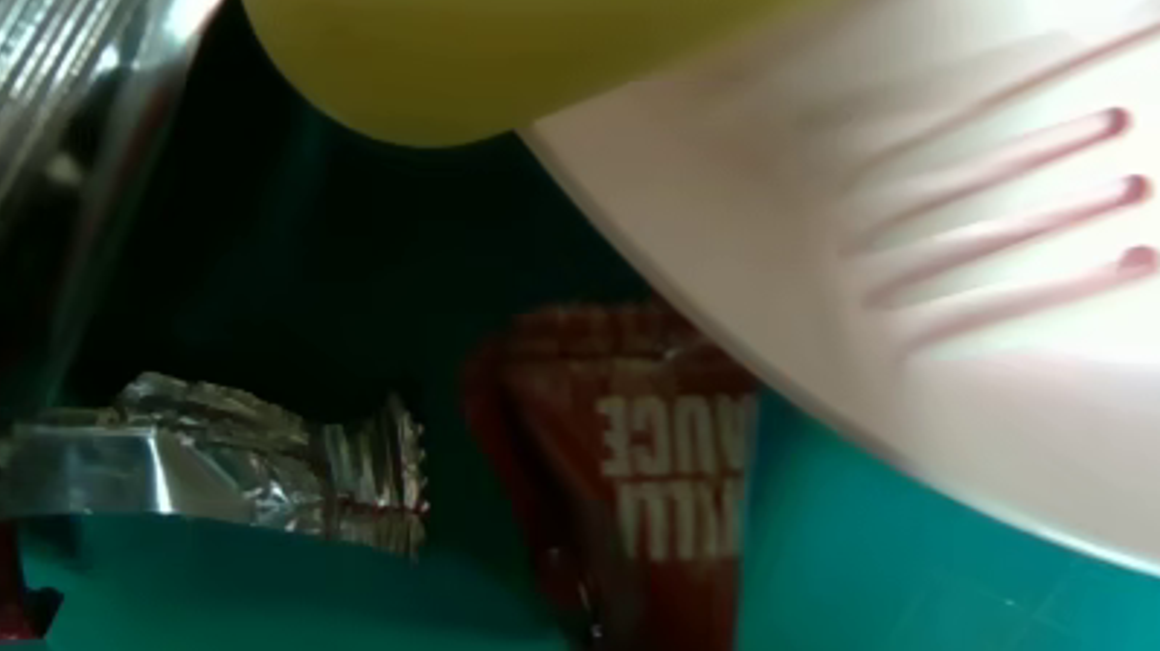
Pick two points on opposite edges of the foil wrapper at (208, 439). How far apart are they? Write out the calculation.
Physical span ≈ 1.4 cm
Opposite edges: (202, 516), (213, 389)
Span in pixels = √((213 - 202)² + (516 - 389)²) = 127 px
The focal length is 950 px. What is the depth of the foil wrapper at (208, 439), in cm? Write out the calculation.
Distance from the camera = focal length × physical span / span in pixels = 950 × 1.4 / 127 = 10.5 cm
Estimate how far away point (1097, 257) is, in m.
0.082
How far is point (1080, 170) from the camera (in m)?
0.080
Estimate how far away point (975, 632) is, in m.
0.103
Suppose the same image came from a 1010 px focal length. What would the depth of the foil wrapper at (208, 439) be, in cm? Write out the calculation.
Distance from the camera = focal length × physical span / span in pixels = 1010 × 1.4 / 127 = 11.1 cm
